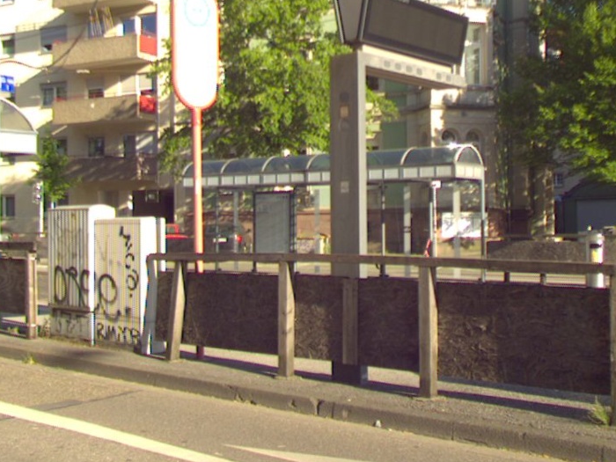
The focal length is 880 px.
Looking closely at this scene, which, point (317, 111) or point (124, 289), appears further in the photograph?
point (317, 111)

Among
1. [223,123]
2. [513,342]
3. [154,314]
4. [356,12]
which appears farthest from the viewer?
[223,123]

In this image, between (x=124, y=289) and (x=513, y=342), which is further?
(x=124, y=289)

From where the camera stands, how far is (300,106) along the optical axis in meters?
29.7

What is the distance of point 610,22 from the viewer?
3027cm

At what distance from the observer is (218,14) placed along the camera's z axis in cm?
855

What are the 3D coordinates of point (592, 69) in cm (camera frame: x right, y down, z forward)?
(984, -542, 3050)

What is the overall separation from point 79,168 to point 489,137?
19.2 meters

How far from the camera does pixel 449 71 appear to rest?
8.15 meters

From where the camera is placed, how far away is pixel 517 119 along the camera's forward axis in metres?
32.4

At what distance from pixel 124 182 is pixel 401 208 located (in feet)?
43.1

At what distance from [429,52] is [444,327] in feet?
8.57

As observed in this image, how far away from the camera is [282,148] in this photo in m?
32.5

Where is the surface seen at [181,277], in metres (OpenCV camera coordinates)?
(-1.20, 0.43, 8.34)

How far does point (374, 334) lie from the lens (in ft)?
22.4

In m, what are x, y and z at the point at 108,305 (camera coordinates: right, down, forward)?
(-2.05, 0.74, 9.02)

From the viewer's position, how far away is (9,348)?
933 centimetres

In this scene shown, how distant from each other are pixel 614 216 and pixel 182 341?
45.8 metres

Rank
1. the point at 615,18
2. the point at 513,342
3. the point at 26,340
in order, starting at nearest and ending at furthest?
the point at 513,342
the point at 26,340
the point at 615,18

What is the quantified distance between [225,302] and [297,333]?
906 millimetres

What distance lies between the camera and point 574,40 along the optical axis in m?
30.5

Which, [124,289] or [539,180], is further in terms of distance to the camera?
[539,180]

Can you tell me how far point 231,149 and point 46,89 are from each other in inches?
461
